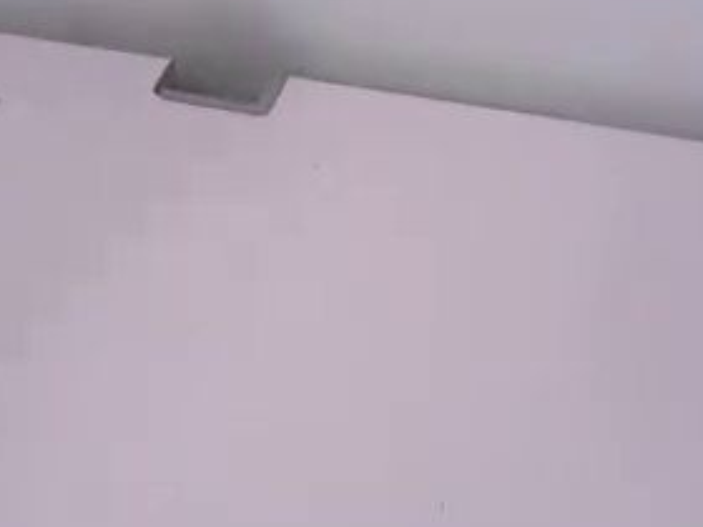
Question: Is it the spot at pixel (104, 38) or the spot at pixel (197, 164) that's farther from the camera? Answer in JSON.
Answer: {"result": "spot at pixel (104, 38)"}

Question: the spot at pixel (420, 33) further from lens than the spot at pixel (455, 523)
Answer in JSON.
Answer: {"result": true}

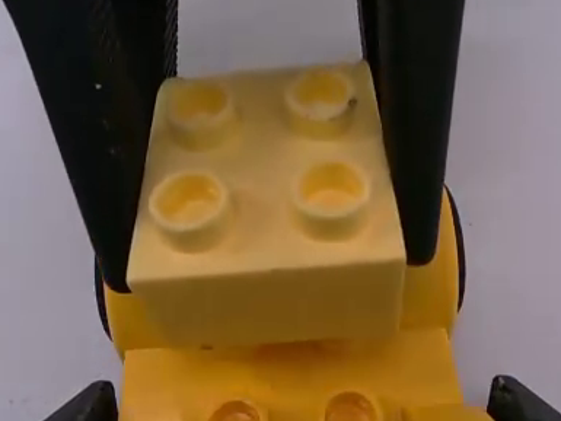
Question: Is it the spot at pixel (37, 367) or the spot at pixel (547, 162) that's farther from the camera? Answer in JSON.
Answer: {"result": "spot at pixel (547, 162)"}

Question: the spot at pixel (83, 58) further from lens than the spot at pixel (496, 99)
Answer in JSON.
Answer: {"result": false}

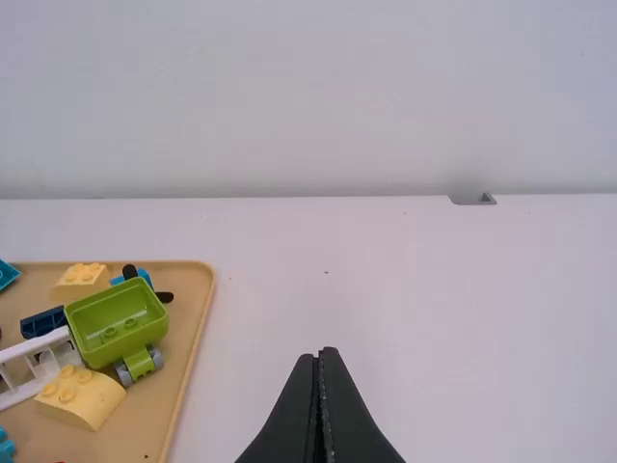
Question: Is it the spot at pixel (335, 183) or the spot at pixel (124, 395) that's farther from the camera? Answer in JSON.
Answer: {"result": "spot at pixel (335, 183)"}

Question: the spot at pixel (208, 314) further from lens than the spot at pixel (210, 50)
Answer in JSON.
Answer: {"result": false}

